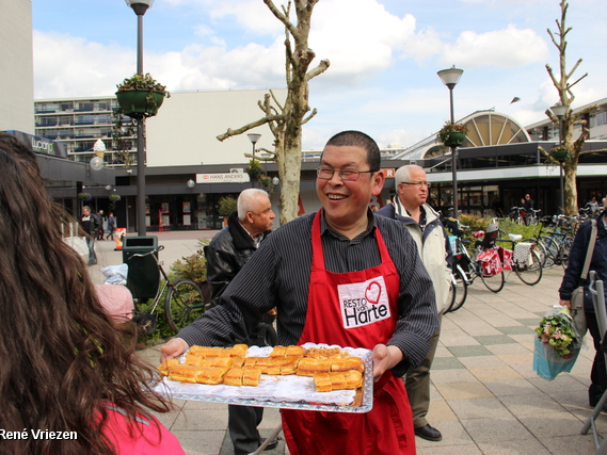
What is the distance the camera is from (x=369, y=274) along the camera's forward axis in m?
2.12

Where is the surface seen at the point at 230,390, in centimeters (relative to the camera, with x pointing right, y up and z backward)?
(-25, -55, -168)

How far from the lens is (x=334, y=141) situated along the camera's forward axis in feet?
7.28

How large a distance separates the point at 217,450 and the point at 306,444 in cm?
198

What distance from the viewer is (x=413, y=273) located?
7.22 feet

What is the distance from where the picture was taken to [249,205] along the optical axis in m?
4.15

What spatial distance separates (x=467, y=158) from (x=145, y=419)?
139 ft

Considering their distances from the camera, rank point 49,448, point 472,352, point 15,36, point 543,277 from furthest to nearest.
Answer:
point 15,36
point 543,277
point 472,352
point 49,448

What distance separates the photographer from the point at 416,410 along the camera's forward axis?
388cm

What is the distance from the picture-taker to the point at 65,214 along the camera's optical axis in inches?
43.8

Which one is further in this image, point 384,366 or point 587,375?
point 587,375

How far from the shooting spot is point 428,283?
7.31ft

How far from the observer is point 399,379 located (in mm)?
2176

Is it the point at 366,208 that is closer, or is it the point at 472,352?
the point at 366,208

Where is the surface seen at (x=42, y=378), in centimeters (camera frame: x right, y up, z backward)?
(-45, -26, -86)

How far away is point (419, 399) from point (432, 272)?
3.33ft

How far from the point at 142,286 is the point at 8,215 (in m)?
6.20

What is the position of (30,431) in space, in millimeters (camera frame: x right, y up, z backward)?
(-460, -343, -840)

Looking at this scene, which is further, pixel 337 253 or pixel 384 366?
pixel 337 253

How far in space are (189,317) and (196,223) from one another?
122 ft

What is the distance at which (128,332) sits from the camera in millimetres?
1187

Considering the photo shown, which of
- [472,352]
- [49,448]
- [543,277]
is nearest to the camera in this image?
[49,448]

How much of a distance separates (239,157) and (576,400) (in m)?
49.4
